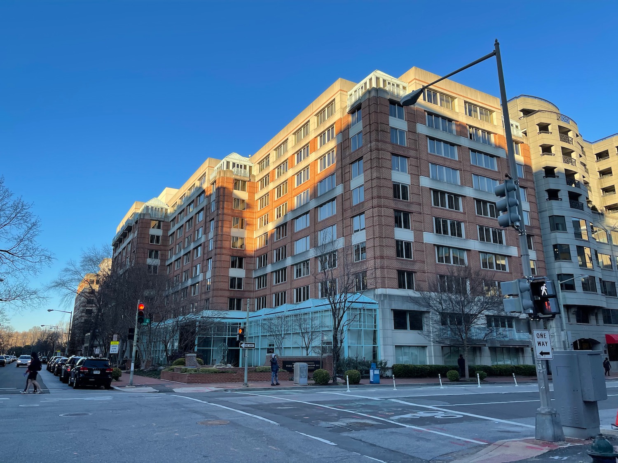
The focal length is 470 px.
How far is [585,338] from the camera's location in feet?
169

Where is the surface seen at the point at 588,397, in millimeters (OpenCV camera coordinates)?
(5826, 3469, 9773)

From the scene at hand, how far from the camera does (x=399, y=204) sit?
42094mm

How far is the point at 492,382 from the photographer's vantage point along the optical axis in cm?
3288

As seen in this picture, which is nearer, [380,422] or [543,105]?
[380,422]

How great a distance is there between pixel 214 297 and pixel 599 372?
5348cm

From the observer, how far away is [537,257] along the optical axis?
167ft

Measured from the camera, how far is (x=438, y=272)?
1692 inches

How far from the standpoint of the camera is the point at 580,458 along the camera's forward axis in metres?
7.86

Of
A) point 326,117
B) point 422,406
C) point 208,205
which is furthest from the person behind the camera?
point 208,205

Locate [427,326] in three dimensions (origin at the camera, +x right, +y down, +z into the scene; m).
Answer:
(10.22, 8.18, 40.47)

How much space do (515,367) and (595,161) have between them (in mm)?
44295

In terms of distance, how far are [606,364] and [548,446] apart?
4206 centimetres

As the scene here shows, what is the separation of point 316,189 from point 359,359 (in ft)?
70.4

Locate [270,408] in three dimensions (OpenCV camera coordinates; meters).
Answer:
(-1.21, 5.57, 14.72)

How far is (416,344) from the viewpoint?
4000 cm

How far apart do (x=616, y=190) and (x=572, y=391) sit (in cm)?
6863

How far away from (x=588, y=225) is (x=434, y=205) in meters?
23.7

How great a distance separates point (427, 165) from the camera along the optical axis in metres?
45.3

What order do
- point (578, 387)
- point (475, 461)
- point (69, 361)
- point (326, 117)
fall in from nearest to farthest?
point (475, 461)
point (578, 387)
point (69, 361)
point (326, 117)

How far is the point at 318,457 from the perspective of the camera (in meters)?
8.27

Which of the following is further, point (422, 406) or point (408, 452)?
point (422, 406)
